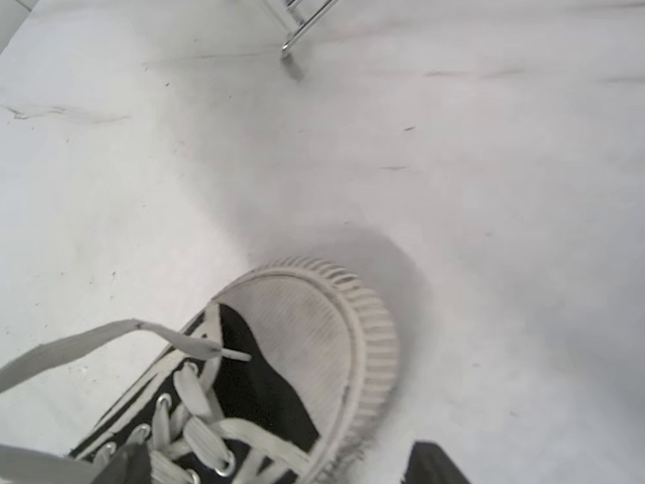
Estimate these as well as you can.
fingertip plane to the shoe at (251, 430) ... 2.2 in
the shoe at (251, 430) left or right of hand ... left
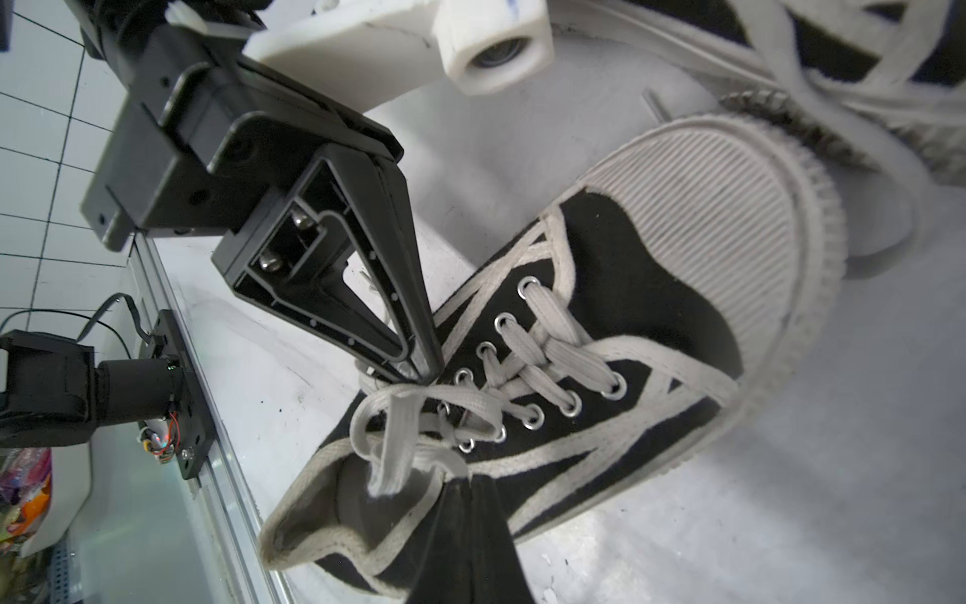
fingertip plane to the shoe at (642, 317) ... 1.4 in
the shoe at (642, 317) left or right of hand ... right
